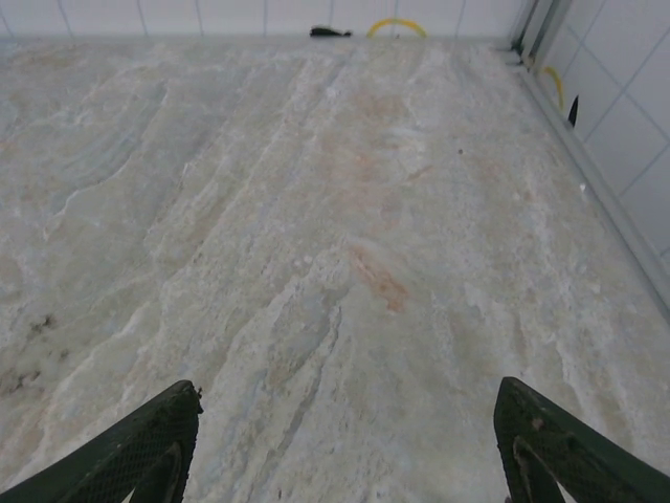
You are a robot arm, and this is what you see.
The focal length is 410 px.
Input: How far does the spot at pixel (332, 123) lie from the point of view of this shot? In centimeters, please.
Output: In this image, the depth of the spot at pixel (332, 123) is roughly 35.7 centimeters.
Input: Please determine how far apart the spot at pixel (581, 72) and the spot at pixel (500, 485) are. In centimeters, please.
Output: In the real scene, the spot at pixel (581, 72) and the spot at pixel (500, 485) are separated by 43.1 centimeters, point to point.
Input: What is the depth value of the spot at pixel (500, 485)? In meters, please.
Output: From the lens, the spot at pixel (500, 485) is about 0.204 meters away.
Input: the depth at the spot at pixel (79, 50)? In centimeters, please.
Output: The distance between the lens and the spot at pixel (79, 50) is 39.7 centimeters.
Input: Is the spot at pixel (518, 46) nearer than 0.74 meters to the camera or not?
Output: yes
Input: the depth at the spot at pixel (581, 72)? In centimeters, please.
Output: Measured from the camera, the spot at pixel (581, 72) is 43.9 centimeters away.
